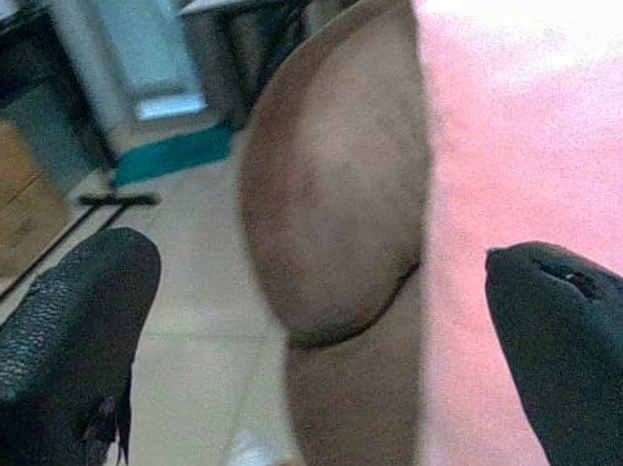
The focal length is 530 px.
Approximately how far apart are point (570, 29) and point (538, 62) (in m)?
0.02

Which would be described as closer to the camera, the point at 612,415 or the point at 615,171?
the point at 612,415

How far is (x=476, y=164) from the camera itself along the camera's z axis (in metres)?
0.35

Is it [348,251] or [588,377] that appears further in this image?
[348,251]

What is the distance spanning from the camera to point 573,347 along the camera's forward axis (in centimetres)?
7.8

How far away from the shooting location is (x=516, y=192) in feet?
1.08

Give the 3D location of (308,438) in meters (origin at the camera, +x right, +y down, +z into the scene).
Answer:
(-0.004, 0.230, 0.593)

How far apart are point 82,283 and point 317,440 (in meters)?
0.56

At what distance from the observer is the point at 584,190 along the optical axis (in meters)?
0.30

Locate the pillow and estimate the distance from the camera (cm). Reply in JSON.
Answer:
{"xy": [533, 168], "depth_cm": 32.3}

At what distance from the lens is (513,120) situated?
1.094 feet

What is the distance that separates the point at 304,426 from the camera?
60.4 centimetres

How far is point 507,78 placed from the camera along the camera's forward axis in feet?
1.07

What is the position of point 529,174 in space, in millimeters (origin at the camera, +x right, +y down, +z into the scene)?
(132, -35, 325)

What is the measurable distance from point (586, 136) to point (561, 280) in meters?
0.26

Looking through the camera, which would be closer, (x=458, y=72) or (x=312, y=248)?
(x=458, y=72)

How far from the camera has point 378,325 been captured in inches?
26.53
